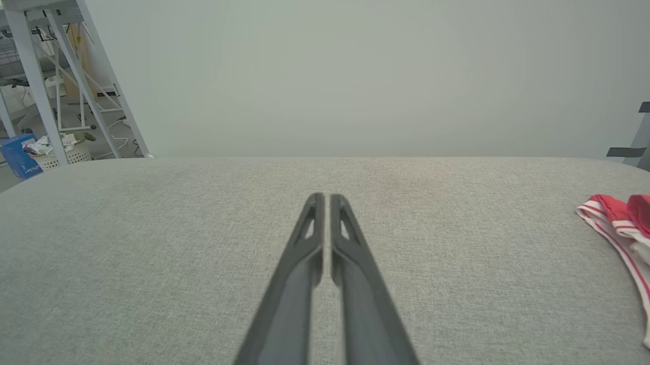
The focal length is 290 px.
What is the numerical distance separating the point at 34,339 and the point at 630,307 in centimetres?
47.1

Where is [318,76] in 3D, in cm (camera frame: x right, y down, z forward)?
(-1.5, -22.7, 60.7)

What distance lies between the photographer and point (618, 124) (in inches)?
20.94

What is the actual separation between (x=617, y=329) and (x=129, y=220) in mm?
471

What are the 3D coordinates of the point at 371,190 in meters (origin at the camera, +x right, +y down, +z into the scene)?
(0.057, 0.009, 0.365)

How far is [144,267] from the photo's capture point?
0.277m

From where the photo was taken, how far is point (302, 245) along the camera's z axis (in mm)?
80

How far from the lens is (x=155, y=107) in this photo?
0.756 metres

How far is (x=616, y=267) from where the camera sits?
23.9 centimetres

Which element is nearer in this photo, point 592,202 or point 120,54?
point 592,202

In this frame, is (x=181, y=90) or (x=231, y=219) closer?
(x=231, y=219)

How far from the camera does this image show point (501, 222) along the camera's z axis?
295mm

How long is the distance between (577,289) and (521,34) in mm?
455

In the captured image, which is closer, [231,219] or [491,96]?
[231,219]

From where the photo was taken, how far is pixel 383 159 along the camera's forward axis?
1.493 feet

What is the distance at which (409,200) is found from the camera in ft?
1.107

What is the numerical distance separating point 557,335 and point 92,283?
1.273 ft

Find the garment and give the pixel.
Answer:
(649, 234)
